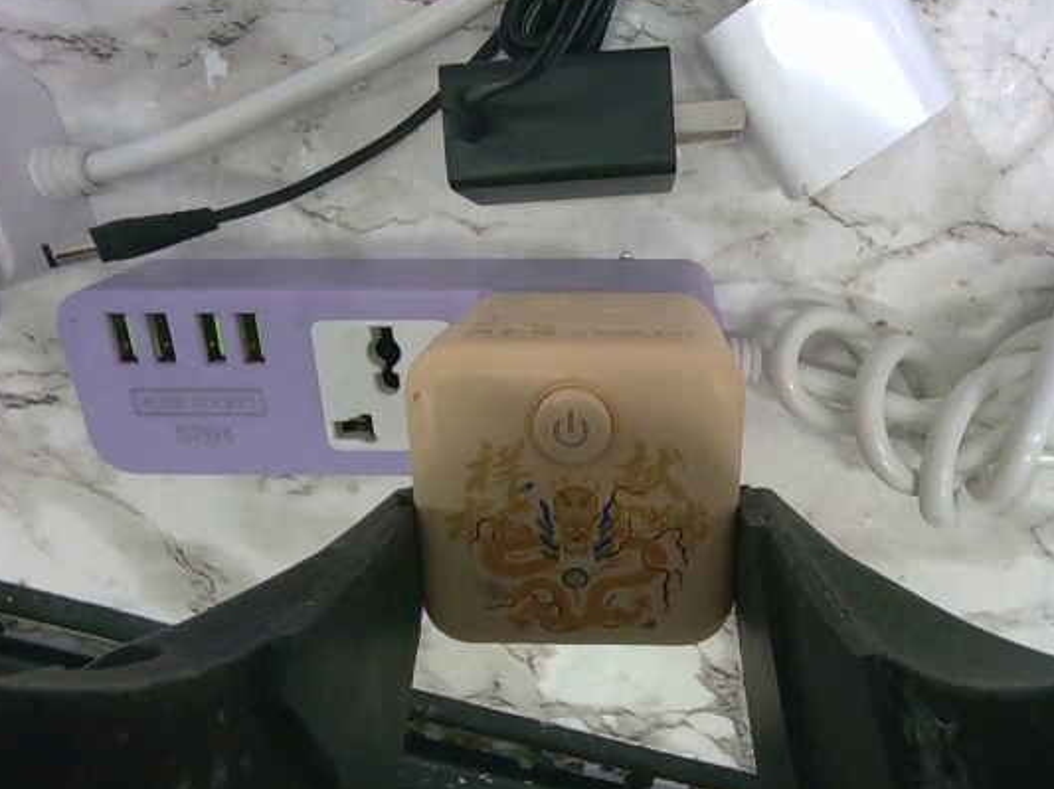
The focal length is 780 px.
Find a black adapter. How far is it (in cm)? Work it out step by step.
Pixel: (586, 129)
Edges: (445, 137), (673, 118)
Size in the image = sqrt((673 - 445)^2 + (137 - 118)^2) = 229 px
True size ≈ 4.7 cm
Distance = focal length * true size / size in the image = 780 * 4.7 / 229 = 16.0 cm
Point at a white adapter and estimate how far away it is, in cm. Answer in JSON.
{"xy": [827, 56], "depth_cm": 16.3}
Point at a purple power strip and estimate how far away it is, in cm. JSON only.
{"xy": [165, 412], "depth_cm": 19.0}
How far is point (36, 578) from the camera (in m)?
0.25
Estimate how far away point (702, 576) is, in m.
0.13
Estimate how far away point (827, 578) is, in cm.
9.7
